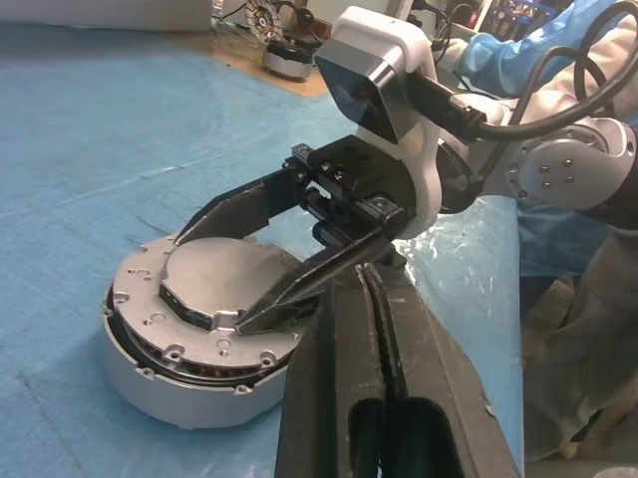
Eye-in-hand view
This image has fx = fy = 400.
At what distance from the camera does the spot at (309, 25) appear? Measure in centimeters. Use a full sentence.
The estimated depth of the spot at (309, 25) from the camera is 89.6 cm.
Relative to the camera, is the motor housing at (190, 382) nearer than the spot at (513, 383)?
Yes.
Measured from the camera, is the spot at (307, 391) farther than the spot at (201, 328)?
No.
Distance of the motor housing at (190, 382) relative to the spot at (309, 25)? Measure in centimeters. Use a full sentence.
Measured in 3D, the distance from the spot at (309, 25) to the motor housing at (190, 382) is 93.4 cm.
Along the viewing direction, how far away is the spot at (298, 168)? Measure in centimeters. Use a full sentence.
The z-distance from the camera to the spot at (298, 168) is 20.3 cm.
checking depth order, the spot at (277, 204) or the spot at (400, 78) nearer the camera? Use a full sentence.
Comparing the spot at (277, 204) with the spot at (400, 78), the nearer to the camera is the spot at (400, 78).
